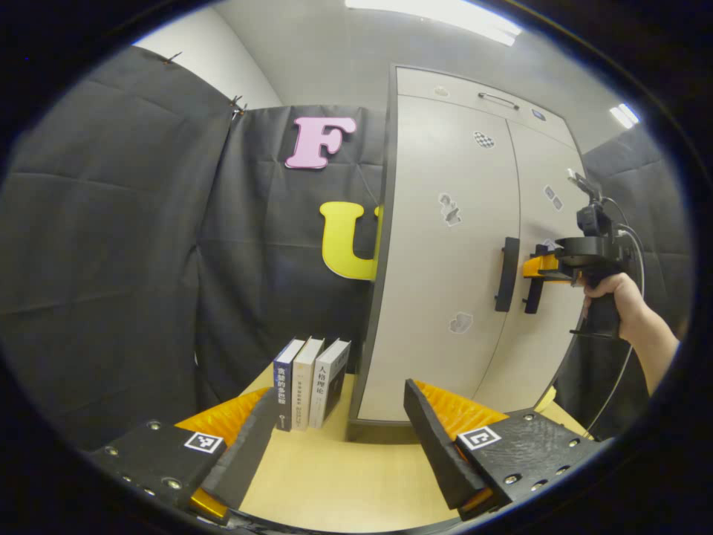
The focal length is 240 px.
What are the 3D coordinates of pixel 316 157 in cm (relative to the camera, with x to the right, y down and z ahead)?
(-11.9, -40.0, 67.6)

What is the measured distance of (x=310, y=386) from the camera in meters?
0.281

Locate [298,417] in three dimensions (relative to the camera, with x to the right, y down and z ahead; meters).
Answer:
(-0.082, 0.254, 0.282)

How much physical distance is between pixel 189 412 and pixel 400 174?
896 millimetres

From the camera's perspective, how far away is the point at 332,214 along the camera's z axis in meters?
0.657

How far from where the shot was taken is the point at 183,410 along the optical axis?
18.06 inches

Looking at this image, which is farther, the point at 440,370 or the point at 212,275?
the point at 212,275

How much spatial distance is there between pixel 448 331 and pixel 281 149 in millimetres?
767

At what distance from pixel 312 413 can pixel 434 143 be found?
449 millimetres

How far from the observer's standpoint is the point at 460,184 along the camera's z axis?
23.3 cm

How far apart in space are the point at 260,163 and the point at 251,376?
0.816m

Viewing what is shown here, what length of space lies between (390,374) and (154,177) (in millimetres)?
728

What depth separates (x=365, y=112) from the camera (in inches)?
26.36

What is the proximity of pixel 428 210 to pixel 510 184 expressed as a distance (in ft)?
0.403

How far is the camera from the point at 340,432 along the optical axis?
0.976 ft

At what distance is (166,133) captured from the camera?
41.4cm

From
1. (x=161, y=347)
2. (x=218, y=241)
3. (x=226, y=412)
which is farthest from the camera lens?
(x=218, y=241)

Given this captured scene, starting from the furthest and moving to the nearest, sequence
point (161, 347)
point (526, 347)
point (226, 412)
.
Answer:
1. point (161, 347)
2. point (526, 347)
3. point (226, 412)

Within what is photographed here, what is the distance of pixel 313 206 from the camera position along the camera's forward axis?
669mm

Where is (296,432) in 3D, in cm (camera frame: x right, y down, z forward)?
(-8.7, 29.5, 28.1)

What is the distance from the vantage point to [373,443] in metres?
0.274

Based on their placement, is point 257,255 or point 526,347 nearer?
point 526,347

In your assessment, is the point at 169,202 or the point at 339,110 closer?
the point at 169,202
